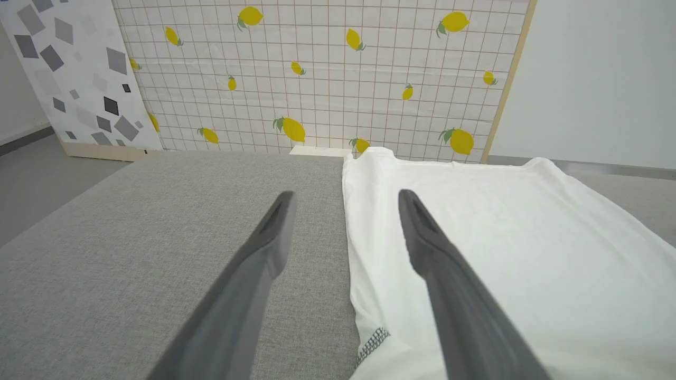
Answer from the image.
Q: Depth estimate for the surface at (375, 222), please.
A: 274 mm
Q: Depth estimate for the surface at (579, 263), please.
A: 234 mm
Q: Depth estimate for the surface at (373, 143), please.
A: 902 mm
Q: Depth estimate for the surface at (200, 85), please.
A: 885 mm
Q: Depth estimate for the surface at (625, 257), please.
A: 240 mm
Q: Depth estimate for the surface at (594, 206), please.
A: 309 mm
